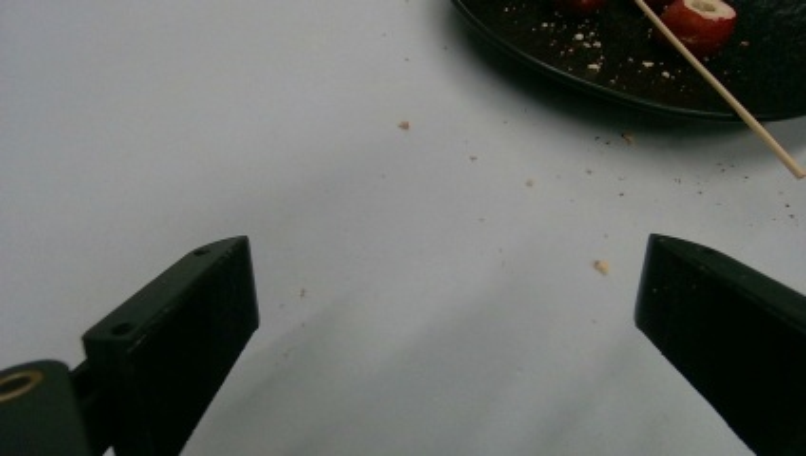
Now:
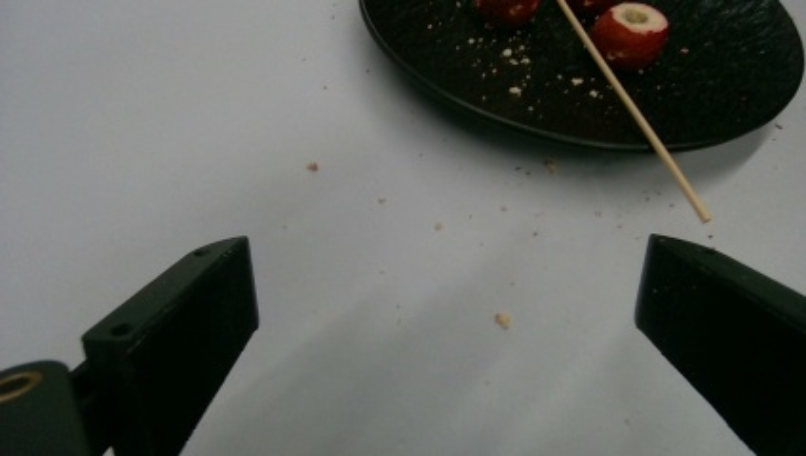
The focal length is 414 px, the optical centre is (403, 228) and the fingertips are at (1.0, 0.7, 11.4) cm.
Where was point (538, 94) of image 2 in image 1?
[615, 71]
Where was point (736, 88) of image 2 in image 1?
[801, 75]
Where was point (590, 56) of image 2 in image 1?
[664, 37]
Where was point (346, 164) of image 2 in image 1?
[435, 126]
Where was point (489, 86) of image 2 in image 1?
[569, 61]
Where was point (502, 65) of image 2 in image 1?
[577, 46]
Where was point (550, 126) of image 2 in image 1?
[636, 94]
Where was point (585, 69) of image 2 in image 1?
[654, 54]
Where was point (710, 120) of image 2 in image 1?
[783, 98]
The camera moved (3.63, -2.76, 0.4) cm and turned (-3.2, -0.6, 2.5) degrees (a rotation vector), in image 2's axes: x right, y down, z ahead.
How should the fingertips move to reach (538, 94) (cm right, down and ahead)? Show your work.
In image 1: (615, 71)
Lens distortion: small
With the camera's turn undone = (615, 71) rotated by (3.2, 0.6, -2.5) degrees = (618, 33)
Disparity in x = 618 − 538 = 80 px
Pixels from centre = 618 − 403 = 215 px
Depth = (focal length × move right − pixels from centre × move ahead) / disparity = (414 × 3.63 − 215 × 0.4) / 80 = (1502.82 − 86) / 80 = 1416.82 / 80 = 17.7 cm
Right of the camera = (x − centre x) × depth / focal length = (538 − 403) × 17.7 / 414 = 5.8 cm
Down from the camera = (y − centre y) × depth / focal length = (94 − 228) × 17.7 / 414 = -5.7 cm
From the fingertips = (right, down, depth) − fingertips = (5.8, -5.7, 17.7) − (1.0, 0.7, 11.4) = (4.8, -6.4, 6.3) cm
Between the fingers? no
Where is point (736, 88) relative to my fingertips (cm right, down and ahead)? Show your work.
In image 1: (801, 75)
Lens distortion: small
With the camera's turn undone = (801, 75) rotated by (3.2, 0.6, -2.5) degrees = (811, 28)
Disparity in x = 811 − 736 = 75 px
Pixels from centre = 811 − 403 = 408 px
Depth = (focal length × move right − pixels from centre × move ahead) / disparity = (414 × 3.63 − 408 × 0.4) / 75 = (1502.82 − 163.2) / 75 = 1339.62 / 75 = 17.9 cm
Right of the camera ≈ 14.6 cm
Down from the camera ≈ -6.1 cm
From the fingertips = (right, down, depth) − fingertips = (14.6, -6.1, 17.9) − (1.0, 0.7, 11.4) = (13.6, -6.8, 6.5) cm
Between the fingers? no
